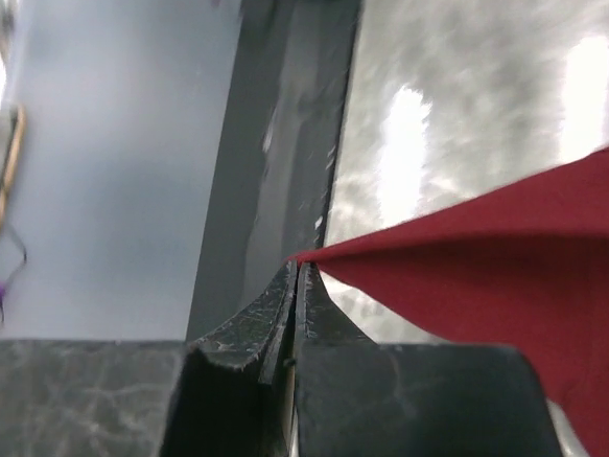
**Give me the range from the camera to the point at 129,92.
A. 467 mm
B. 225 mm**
A

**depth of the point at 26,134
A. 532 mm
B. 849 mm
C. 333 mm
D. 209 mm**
A

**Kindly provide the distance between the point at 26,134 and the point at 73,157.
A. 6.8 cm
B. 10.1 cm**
B

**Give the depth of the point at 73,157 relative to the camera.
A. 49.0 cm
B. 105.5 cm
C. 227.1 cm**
A

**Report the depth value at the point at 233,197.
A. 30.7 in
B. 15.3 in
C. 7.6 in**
B

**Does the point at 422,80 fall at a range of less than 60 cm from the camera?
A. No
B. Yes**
B

